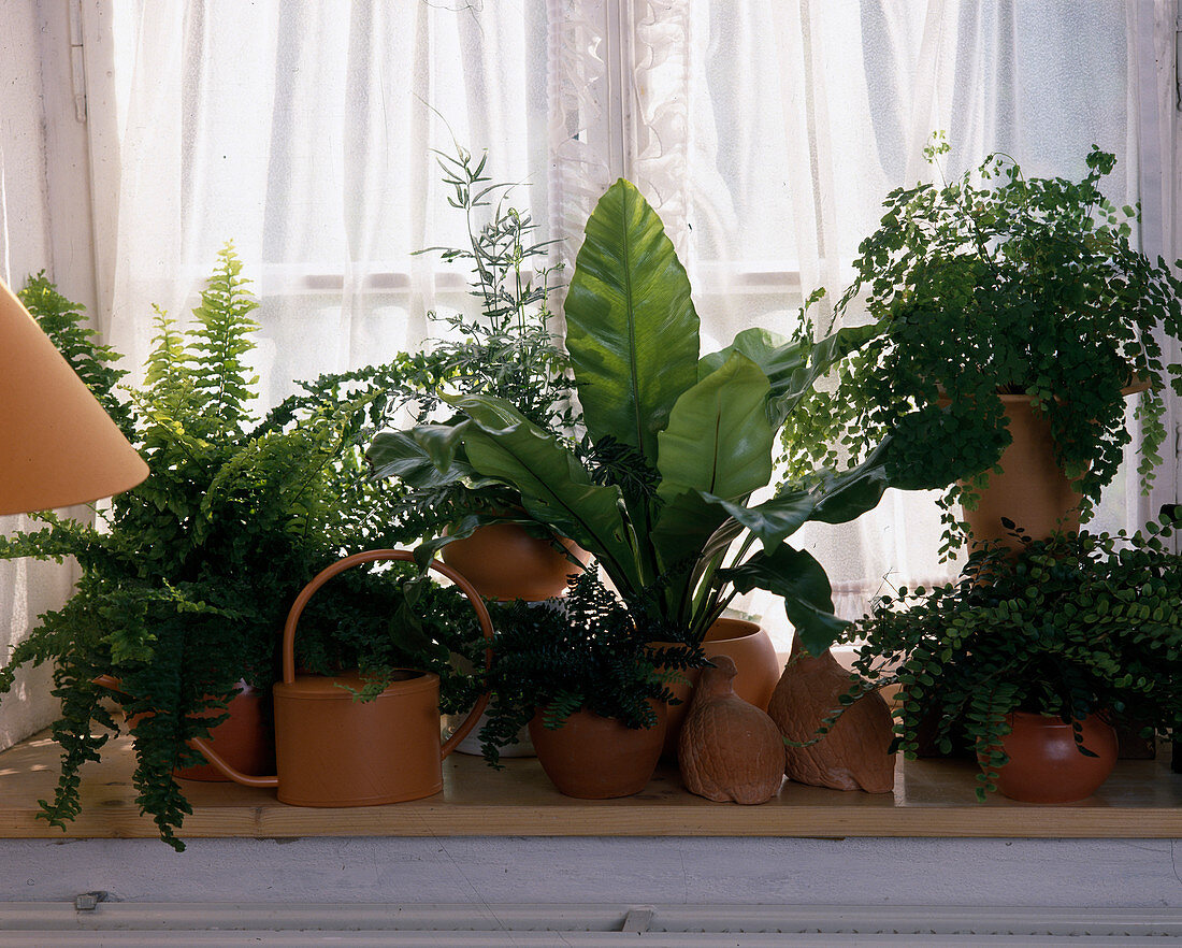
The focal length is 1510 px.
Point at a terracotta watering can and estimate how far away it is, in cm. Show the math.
Position in the image: (357, 730)
Edges: (286, 801), (475, 592)
Apparent size = sqrt((475 - 286)^2 + (801 - 592)^2) = 282 px
Real size: about 28.8 cm
Distance from the camera = focal length * real size / apparent size = 1510 * 28.8 / 282 = 154.2 cm
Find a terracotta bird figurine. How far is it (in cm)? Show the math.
Position in the image: (729, 743)
Edges: (706, 668), (747, 803)
Apparent size = sqrt((747 - 706)^2 + (803 - 668)^2) = 141 px
Real size: about 14.6 cm
Distance from the camera = focal length * real size / apparent size = 1510 * 14.6 / 141 = 156.4 cm
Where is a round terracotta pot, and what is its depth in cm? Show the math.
Position in the image: (1025, 484)
Edges: (1018, 547), (1028, 398)
Apparent size = sqrt((1028 - 1018)^2 + (547 - 398)^2) = 149 px
Real size: about 16.3 cm
Distance from the camera = focal length * real size / apparent size = 1510 * 16.3 / 149 = 165.2 cm
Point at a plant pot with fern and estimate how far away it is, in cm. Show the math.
Position in the image: (496, 371)
Edges: (486, 158), (493, 599)
Apparent size = sqrt((493 - 486)^2 + (599 - 158)^2) = 441 px
Real size: about 49.7 cm
Distance from the camera = focal length * real size / apparent size = 1510 * 49.7 / 441 = 170.2 cm
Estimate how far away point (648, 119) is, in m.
1.829
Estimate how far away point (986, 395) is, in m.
1.522
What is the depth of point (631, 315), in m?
1.634
